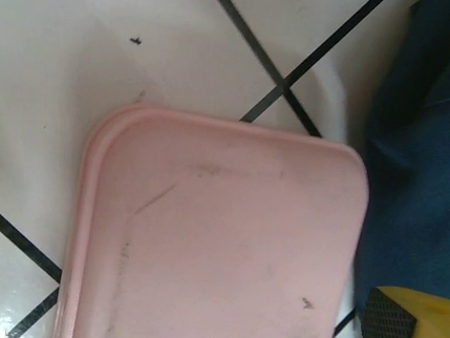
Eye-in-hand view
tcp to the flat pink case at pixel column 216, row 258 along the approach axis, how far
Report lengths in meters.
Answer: 0.028 m
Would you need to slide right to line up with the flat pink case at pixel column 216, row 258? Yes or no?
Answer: yes
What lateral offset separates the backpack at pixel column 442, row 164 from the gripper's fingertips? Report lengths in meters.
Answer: 0.079 m right
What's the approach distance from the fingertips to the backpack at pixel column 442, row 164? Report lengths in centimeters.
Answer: 4.1 cm
